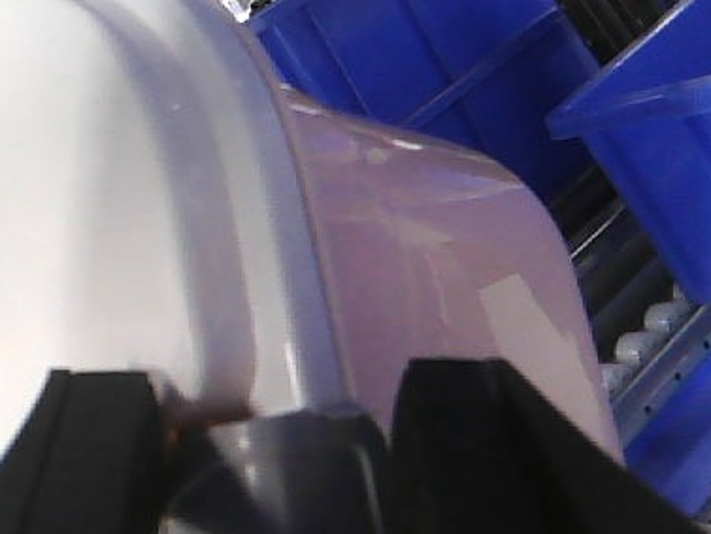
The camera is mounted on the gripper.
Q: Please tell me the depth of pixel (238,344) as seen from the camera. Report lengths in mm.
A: 112 mm or so.
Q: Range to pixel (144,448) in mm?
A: Somewhere near 96 mm.
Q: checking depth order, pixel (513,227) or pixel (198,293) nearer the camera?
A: Looks like pixel (198,293).
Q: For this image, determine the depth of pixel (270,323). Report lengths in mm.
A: It's about 113 mm away.
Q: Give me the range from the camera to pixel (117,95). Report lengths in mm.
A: Pixel (117,95) sits about 126 mm away.
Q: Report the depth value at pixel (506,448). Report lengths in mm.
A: 97 mm from the camera.
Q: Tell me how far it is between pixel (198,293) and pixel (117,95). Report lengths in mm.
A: That's roughly 32 mm.
